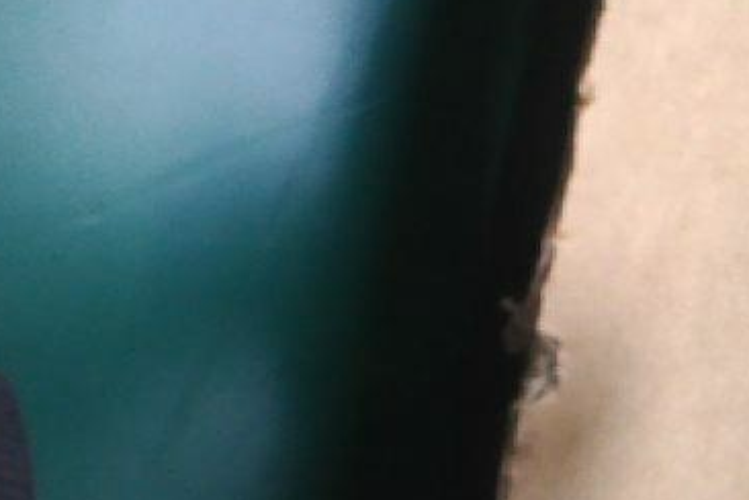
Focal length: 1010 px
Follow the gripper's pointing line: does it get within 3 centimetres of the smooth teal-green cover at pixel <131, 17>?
No.
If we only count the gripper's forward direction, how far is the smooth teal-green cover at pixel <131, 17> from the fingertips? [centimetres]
2.7
